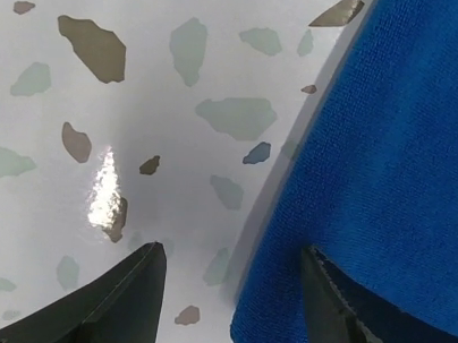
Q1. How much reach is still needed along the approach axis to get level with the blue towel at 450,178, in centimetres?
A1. Looks like 3.0 cm.

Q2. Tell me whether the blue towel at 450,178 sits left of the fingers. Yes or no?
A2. no

